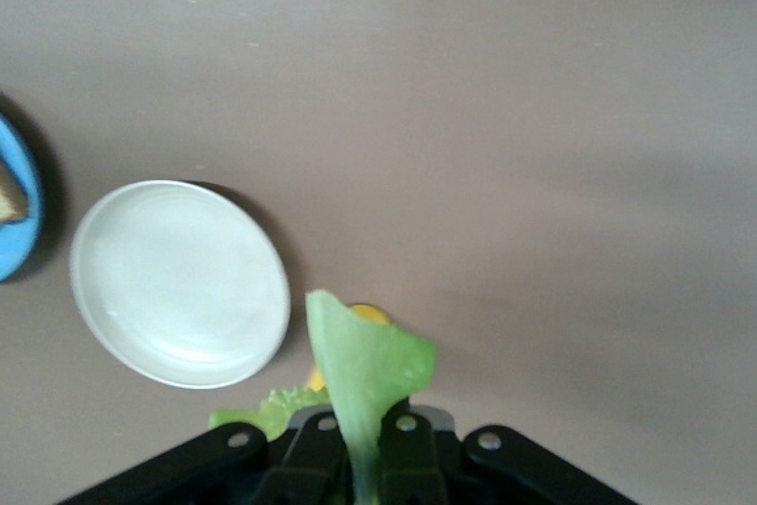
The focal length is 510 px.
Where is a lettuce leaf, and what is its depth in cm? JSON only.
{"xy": [373, 364], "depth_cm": 13.7}
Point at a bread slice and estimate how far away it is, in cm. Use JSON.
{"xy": [11, 200], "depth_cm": 44.3}
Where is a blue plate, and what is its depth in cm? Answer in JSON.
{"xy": [16, 236], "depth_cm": 45.6}
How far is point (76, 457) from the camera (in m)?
0.54
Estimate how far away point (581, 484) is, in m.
0.10
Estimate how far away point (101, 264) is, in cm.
45.6
